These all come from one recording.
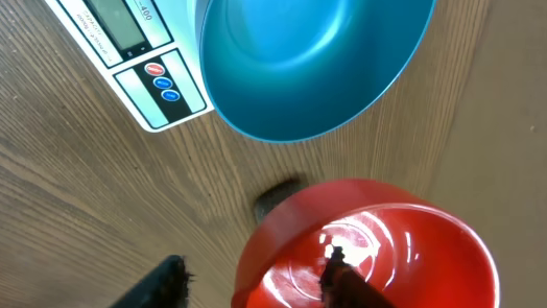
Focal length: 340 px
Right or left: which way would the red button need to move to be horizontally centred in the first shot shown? right
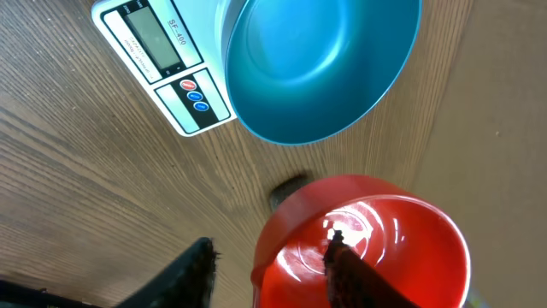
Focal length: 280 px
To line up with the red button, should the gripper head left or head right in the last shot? left
